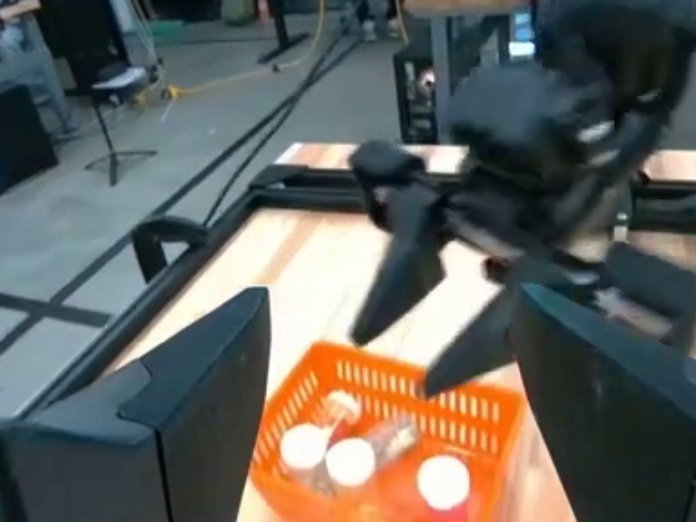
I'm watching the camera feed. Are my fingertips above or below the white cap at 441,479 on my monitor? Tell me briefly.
The fingertips appear above the white cap at 441,479 in the image.

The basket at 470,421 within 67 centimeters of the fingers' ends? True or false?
true

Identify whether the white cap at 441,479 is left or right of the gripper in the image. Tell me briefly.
It's right for the white cap at 441,479.

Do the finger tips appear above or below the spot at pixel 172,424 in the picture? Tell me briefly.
The finger tips appear above the spot at pixel 172,424 in the picture.

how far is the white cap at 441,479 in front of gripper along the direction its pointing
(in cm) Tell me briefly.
Approx. 14.2 centimeters.

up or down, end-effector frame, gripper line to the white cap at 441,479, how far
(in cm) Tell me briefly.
The white cap at 441,479 is 18.1 centimeters down.

